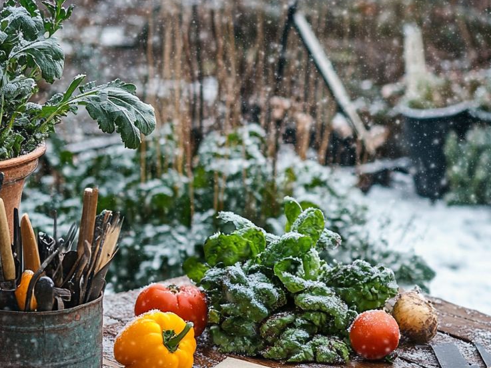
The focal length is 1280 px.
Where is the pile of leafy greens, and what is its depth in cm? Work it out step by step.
Pixel: (285, 288)
Opposite edges: (186, 269), (381, 306)
Size in the image = sqrt((381 - 186)**2 + (306 - 269)**2) = 198 px
Actual size ~ 22.8 cm
Depth = focal length * actual size / size in the image = 1280 * 22.8 / 198 = 147.4 cm
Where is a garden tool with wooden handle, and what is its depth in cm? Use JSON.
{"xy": [5, 259], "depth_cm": 121.0}
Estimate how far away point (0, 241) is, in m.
1.204
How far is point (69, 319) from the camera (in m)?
1.213
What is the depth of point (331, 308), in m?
1.444
